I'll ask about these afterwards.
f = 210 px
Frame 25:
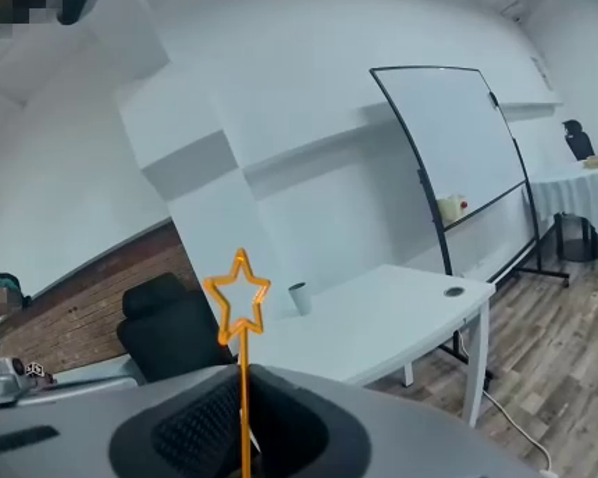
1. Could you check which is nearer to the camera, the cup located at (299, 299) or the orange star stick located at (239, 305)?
the cup
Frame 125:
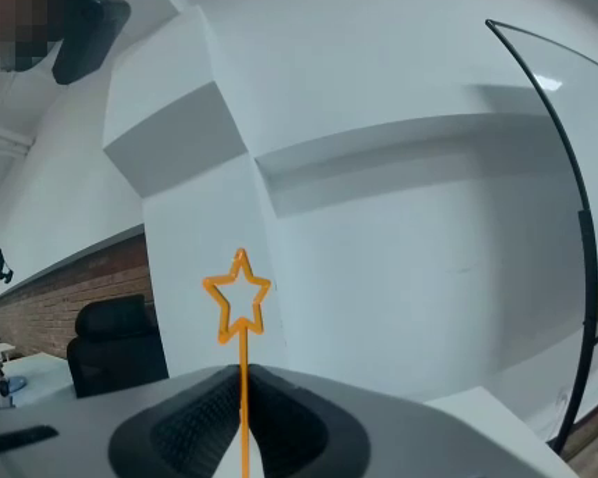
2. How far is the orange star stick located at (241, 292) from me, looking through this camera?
around 487 mm
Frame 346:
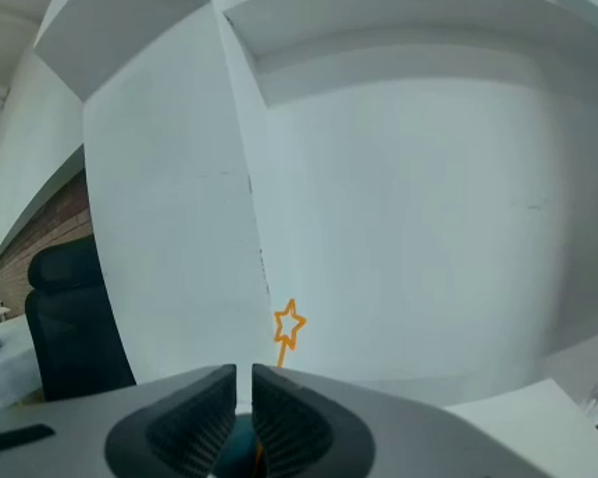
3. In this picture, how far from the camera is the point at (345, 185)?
around 406 mm
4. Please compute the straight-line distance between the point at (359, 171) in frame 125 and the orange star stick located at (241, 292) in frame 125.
around 503 mm
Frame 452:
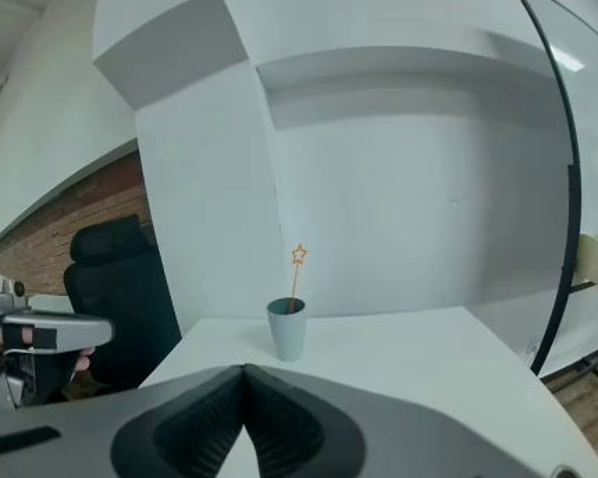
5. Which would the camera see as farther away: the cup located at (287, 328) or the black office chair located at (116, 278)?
the black office chair
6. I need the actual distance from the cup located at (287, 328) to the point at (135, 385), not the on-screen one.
around 820 mm
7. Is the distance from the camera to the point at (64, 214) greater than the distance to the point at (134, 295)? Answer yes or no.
yes
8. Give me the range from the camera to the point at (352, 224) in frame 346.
around 410 mm
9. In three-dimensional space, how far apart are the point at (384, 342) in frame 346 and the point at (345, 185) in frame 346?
around 329 mm
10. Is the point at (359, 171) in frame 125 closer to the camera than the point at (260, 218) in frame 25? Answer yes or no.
yes
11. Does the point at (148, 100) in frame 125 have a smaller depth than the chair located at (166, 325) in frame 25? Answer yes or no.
yes
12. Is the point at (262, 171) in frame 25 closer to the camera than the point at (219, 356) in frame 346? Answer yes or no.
no
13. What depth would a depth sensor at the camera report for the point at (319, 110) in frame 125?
around 548 mm
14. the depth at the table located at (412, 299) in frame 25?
around 640 mm
